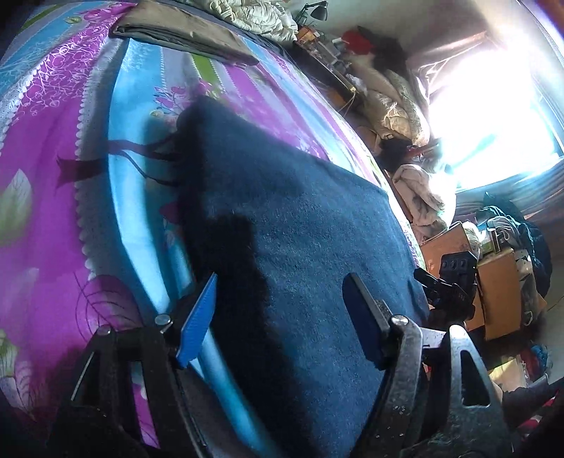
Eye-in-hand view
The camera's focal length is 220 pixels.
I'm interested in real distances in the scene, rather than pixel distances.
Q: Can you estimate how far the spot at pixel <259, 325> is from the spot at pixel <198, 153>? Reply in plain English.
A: They're about 116 millimetres apart.
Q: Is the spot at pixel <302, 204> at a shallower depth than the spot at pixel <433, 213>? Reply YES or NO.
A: YES
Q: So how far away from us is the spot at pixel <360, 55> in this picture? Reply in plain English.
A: I'd estimate 1177 millimetres.
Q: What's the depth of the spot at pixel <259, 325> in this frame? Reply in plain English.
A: Looks like 107 millimetres.
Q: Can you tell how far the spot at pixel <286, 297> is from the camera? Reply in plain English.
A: About 126 millimetres.
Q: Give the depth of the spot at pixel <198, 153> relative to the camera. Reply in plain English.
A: The spot at pixel <198, 153> sits about 137 millimetres away.
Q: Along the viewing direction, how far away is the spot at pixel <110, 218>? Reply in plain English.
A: 93 millimetres.
